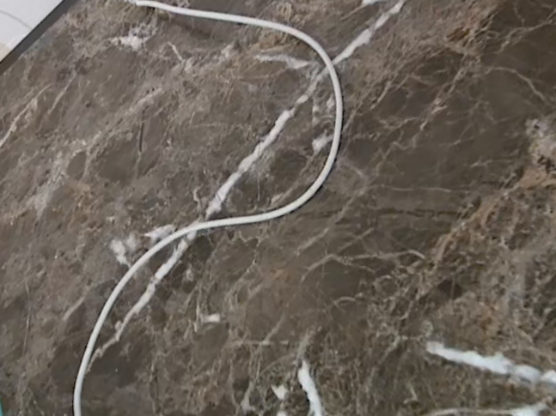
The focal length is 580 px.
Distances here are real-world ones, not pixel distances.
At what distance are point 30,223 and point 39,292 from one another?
0.043 meters

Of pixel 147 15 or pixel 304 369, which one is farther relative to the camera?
pixel 147 15

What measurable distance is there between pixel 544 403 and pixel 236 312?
134 mm

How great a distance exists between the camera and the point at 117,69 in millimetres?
355

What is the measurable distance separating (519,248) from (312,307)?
8.8 cm

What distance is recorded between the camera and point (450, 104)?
253mm

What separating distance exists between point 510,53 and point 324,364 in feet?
0.480

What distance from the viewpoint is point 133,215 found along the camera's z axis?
31.7cm

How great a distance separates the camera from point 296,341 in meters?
0.254

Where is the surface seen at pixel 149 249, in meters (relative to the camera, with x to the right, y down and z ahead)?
(-0.069, 0.021, 0.306)

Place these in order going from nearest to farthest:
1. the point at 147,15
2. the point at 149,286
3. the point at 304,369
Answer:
the point at 304,369
the point at 149,286
the point at 147,15

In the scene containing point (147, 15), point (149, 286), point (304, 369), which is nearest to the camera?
point (304, 369)

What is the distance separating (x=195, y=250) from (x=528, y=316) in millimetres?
156

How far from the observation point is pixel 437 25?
26.6 centimetres

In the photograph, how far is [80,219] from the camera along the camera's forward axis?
1.100 ft

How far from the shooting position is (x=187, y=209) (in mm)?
301

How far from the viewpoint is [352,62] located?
0.280m

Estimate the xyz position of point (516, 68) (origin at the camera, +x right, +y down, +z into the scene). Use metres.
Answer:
(0.099, -0.054, 0.244)

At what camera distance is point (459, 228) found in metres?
0.237

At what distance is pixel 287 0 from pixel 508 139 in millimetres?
138

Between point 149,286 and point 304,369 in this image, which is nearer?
point 304,369

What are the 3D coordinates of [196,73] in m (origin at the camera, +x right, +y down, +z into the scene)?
(-0.046, -0.070, 0.325)
